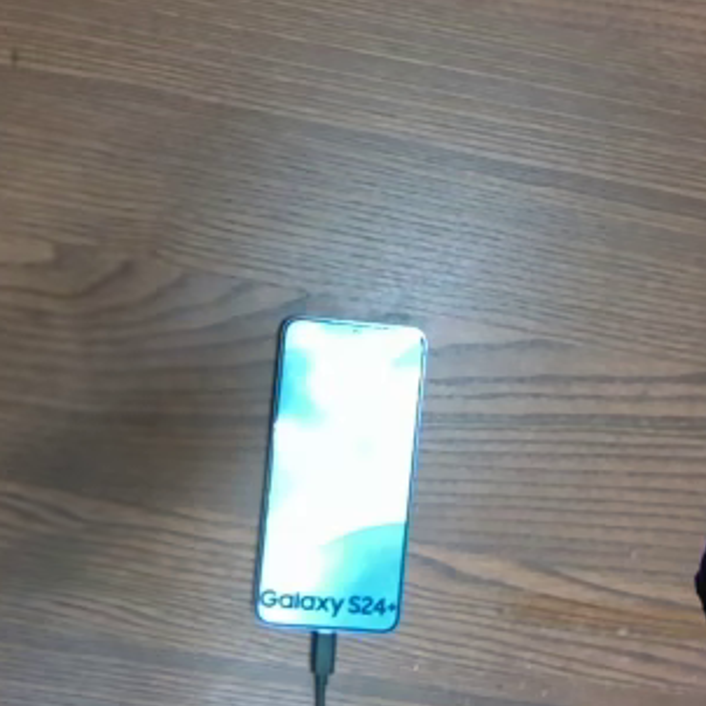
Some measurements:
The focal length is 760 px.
(1) Looking at this picture, how long is the phone? No need to be exact.
Solution: Roughly 6 in
(2) Grasp planning: width of the phone? No need to be exact.
Solution: Roughly 3 in
(3) What is the depth value of the phone? No need to be exact.
Solution: Roughly 15 in
